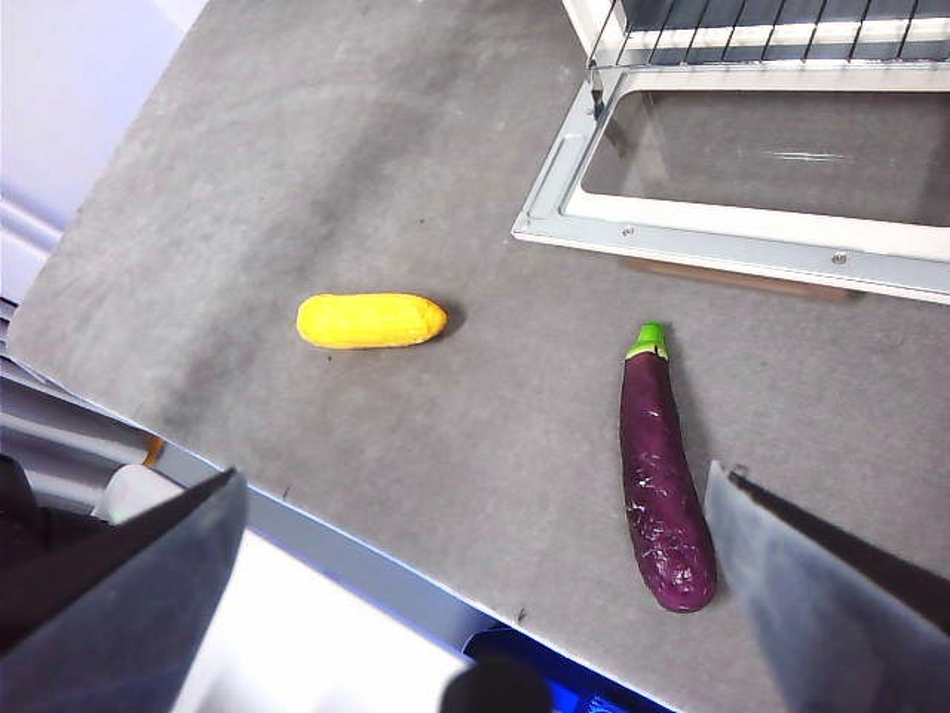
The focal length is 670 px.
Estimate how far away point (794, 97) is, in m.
0.45
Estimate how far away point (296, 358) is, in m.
0.57
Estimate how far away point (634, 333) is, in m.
0.44
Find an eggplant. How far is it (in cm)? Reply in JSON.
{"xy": [674, 553], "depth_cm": 33.8}
